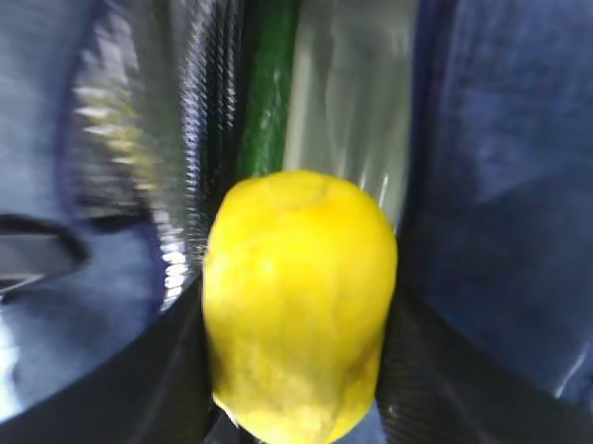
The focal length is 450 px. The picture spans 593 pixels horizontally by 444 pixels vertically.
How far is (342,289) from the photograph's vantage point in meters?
0.086

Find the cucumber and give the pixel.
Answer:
(269, 102)

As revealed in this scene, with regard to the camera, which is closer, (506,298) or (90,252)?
(506,298)

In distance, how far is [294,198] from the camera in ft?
0.304

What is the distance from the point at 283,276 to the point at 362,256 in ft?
0.054

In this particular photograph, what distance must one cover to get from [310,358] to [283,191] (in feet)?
0.110

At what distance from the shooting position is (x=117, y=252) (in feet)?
0.511

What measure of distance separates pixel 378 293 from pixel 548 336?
0.136 feet

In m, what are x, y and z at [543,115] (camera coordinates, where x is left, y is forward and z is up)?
(-0.049, 0.091, 0.018)

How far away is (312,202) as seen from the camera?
92 millimetres

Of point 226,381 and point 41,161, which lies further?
point 41,161

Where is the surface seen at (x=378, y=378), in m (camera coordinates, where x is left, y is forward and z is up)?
(-0.019, 0.111, -0.042)

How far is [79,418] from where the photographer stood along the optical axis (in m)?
0.061

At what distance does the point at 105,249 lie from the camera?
0.156 meters

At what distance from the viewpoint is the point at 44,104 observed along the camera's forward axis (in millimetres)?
131

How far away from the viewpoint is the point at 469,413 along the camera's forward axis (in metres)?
0.062

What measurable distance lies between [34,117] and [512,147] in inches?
5.01

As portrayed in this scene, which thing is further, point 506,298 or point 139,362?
point 506,298
